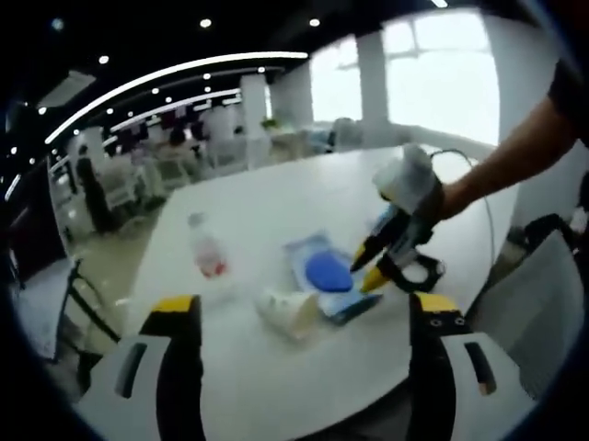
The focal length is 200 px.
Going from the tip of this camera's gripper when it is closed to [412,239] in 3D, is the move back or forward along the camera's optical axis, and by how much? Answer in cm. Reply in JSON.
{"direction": "forward", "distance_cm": 9.0}

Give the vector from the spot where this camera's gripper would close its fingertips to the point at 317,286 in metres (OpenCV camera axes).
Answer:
(0.030, 0.076, 0.210)

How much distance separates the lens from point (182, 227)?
575mm

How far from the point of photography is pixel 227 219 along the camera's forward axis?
60.4 cm

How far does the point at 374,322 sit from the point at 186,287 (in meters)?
0.375

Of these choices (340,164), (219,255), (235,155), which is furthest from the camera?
(235,155)

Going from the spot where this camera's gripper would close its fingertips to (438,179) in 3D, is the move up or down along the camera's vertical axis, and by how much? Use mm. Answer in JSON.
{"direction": "up", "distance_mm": 96}

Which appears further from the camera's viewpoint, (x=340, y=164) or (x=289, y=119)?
(x=289, y=119)

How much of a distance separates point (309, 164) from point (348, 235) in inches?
28.77

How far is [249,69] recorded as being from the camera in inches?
160.96

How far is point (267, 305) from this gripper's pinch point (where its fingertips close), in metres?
0.164

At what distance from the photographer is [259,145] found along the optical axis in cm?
306.4

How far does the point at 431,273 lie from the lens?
0.314 meters

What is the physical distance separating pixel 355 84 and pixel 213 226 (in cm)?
370.0

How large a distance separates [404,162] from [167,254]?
0.583 metres

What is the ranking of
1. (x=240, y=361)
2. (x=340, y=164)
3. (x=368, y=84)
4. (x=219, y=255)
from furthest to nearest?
(x=368, y=84) → (x=340, y=164) → (x=219, y=255) → (x=240, y=361)

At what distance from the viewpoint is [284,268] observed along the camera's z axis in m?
0.395

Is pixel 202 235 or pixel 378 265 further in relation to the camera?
pixel 202 235

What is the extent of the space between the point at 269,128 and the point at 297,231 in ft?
11.397

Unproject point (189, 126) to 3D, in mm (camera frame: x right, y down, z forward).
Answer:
(-1845, -1459, 2552)

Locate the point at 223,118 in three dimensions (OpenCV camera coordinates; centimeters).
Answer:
(-107.5, -132.7, 225.9)

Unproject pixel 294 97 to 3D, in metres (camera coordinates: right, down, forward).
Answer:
(-0.236, -3.296, 4.749)

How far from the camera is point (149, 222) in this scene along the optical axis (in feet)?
7.519

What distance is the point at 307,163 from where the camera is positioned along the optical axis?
1.173 m

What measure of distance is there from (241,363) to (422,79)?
3.158 metres

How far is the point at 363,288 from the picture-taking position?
248 mm
